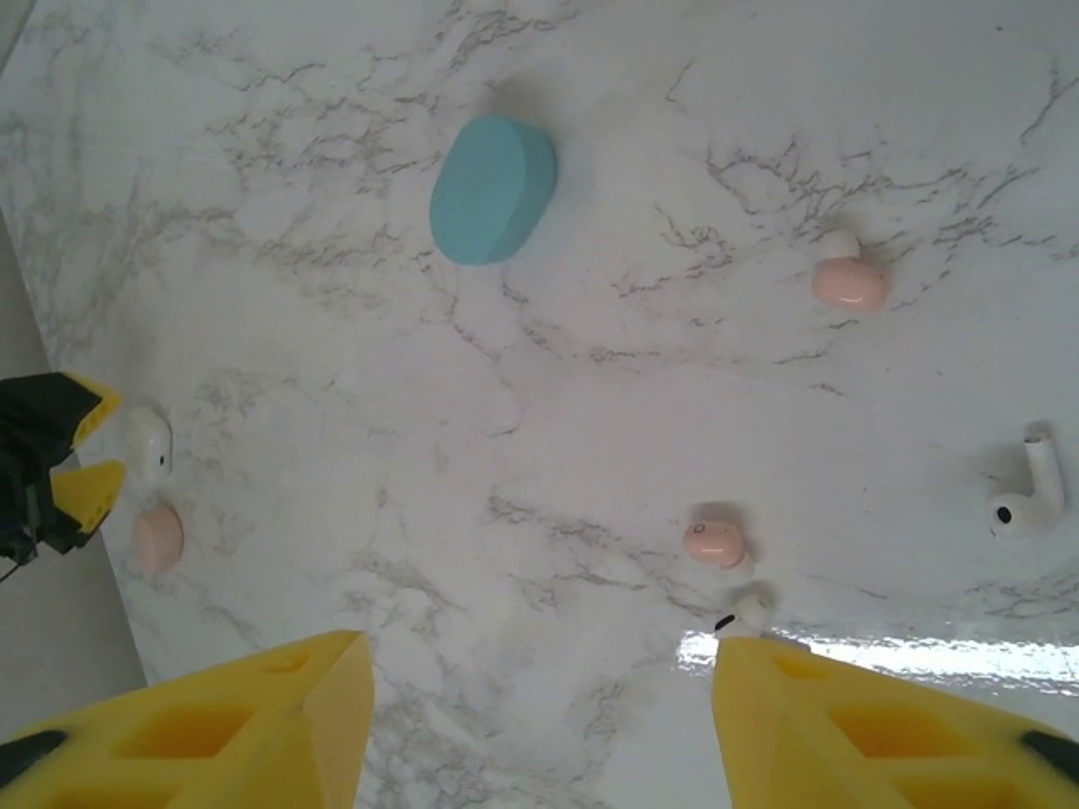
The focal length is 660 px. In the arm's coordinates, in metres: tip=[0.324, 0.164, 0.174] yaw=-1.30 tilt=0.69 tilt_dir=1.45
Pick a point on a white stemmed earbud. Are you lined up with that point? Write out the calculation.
White stemmed earbud: at (1024, 504)
Spot straight below the gripper: (840, 430)
Gap right in the picture ≈ 0.052 m
Gap up in the picture ≈ -0.010 m
Picture right, in the arm's axes = (cos(yaw), sin(yaw)) = (cos(-1.30), sin(-1.30)) = (0.267, -0.964)
Picture up, in the arm's axes = (-sin(yaw), cos(yaw)) = (0.964, 0.267)
Move = gap right × picture right + gap up × picture up = 0.052 × (0.267, -0.964) + (-0.010) × (0.964, 0.267) = (0.004, -0.053) m
New position = tip + move = (0.324, 0.164) + (0.004, -0.053) = (0.328, 0.111) m
Distance to move = √(0.004² + (-0.053)²) = 0.053 m
Lined up (within 0.02 m)? 0.053 ≥ 0.02, so no
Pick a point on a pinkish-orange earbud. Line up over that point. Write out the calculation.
Pinkish-orange earbud: at (848, 278)
Spot straight below the gripper: (840, 430)
Gap right in the picture ≈ 0.003 m
Gap up in the picture ≈ 0.050 m
Picture right, in the arm's axes = (cos(yaw), sin(yaw)) = (cos(-1.30), sin(-1.30)) = (0.267, -0.964)
Picture up, in the arm's axes = (-sin(yaw), cos(yaw)) = (0.964, 0.267)
Move = gap right × picture right + gap up × picture up = 0.003 × (0.267, -0.964) + 0.050 × (0.964, 0.267) = (0.049, 0.010) m
New position = tip + move = (0.324, 0.164) + (0.049, 0.010) = (0.373, 0.174) m
Distance to move = √(0.049² + 0.010²) = 0.050 m
Lined up before moving (within 0.02 m)? 0.050 ≥ 0.02, so no
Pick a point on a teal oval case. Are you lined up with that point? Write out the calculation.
Teal oval case: at (493, 189)
Spot straight below the gripper: (840, 430)
Gap right in the picture ≈ -0.123 m
Gap up in the picture ≈ 0.083 m
Picture right, in the arm's axes = (cos(yaw), sin(yaw)) = (cos(-1.30), sin(-1.30)) = (0.267, -0.964)
Picture up, in the arm's axes = (-sin(yaw), cos(yaw)) = (0.964, 0.267)
Move = gap right × picture right + gap up × picture up = -0.123 × (0.267, -0.964) + 0.083 × (0.964, 0.267) = (0.047, 0.141) m
New position = tip + move = (0.324, 0.164) + (0.047, 0.141) = (0.371, 0.305) m
Distance to move = √(0.047² + 0.141²) = 0.149 m
Lined up (within 0.02 m)? 0.149 ≥ 0.02, so no
